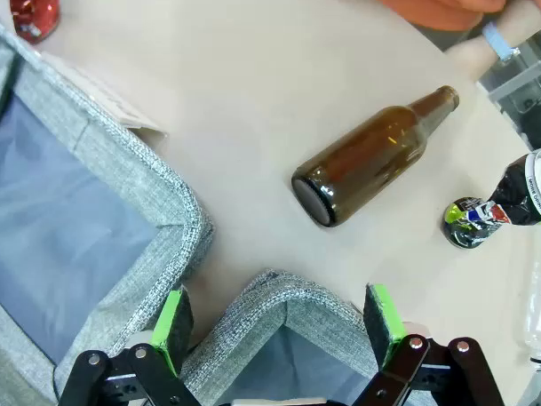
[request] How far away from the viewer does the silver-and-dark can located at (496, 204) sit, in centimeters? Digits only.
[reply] 22.2
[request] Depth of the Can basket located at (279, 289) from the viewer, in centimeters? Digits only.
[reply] 16.7
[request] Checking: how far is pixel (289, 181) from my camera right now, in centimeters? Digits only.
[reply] 27.3
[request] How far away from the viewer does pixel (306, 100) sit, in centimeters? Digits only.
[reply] 28.7
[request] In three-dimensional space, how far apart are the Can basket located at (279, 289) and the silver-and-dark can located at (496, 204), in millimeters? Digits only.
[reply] 196
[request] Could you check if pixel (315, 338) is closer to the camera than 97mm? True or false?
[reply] False
